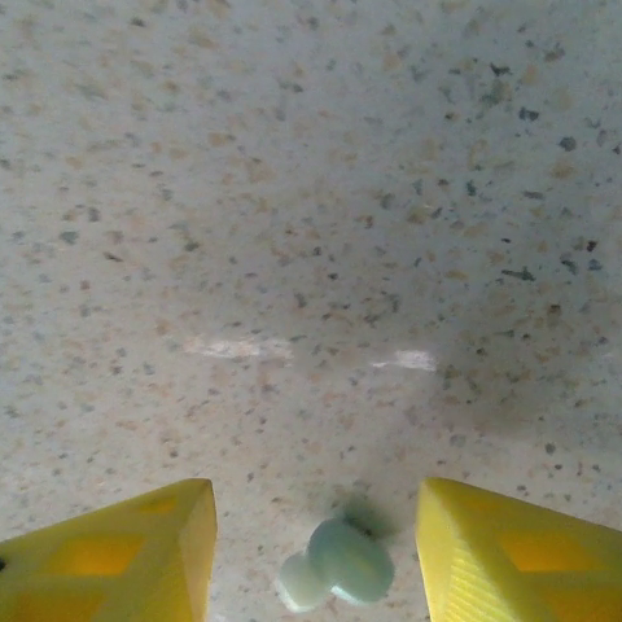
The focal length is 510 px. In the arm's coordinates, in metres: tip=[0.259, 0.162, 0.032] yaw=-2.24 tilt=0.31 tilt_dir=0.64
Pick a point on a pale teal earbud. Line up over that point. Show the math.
Pale teal earbud: pixel (345, 564)
Where the gripper would land: (345, 431)
Gap right in the image ≈ 0.003 m
Gap up in the image ≈ -0.025 m
Image right, in the arm's axes = (cos(yaw), sin(yaw)) = (cos(-2.24), sin(-2.24)) = (-0.620, -0.784)
Image up, in the arm's axes = (-sin(yaw), cos(yaw)) = (0.784, -0.620)
Move = gap right * image right + gap up * image up = 0.003 * (-0.620, -0.784) + (-0.025) * (0.784, -0.620) = (-0.021, 0.013) m
Goal = tip + move = (0.259, 0.162) + (-0.021, 0.013) = (0.238, 0.175) m
Length of the move = sqrt((-0.021)^2 + 0.013^2) = 0.025 m
Lined up already (within 0.02 m)? 0.025 >= 0.02, so no
